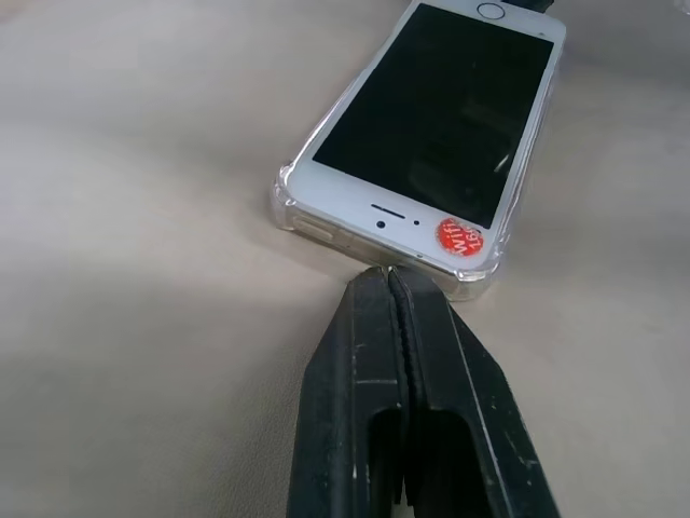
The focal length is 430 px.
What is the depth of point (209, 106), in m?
0.130
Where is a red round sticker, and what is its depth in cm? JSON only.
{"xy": [459, 236], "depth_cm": 10.6}
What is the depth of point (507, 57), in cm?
14.2
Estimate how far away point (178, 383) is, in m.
0.092
